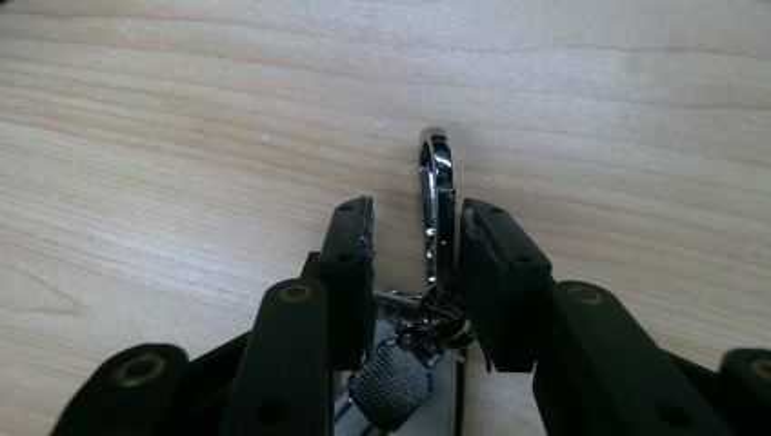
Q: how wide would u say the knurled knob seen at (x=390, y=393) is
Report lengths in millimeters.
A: 16 millimeters
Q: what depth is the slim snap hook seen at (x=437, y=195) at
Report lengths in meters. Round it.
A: 0.09 meters
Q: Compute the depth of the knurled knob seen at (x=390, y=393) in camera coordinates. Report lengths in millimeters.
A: 80 millimeters
